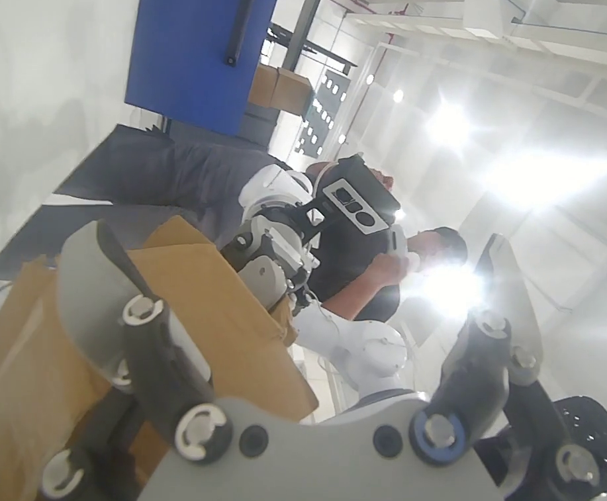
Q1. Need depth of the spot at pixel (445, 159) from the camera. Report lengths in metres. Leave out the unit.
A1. 6.11

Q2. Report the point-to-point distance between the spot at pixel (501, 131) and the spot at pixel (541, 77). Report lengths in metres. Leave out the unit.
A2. 1.11

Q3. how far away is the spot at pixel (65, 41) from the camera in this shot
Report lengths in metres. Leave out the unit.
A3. 0.27

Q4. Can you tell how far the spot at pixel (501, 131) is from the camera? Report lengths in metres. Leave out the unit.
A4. 5.30

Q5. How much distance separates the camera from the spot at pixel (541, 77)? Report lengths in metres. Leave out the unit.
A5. 4.87

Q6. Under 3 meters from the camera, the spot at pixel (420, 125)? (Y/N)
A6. N

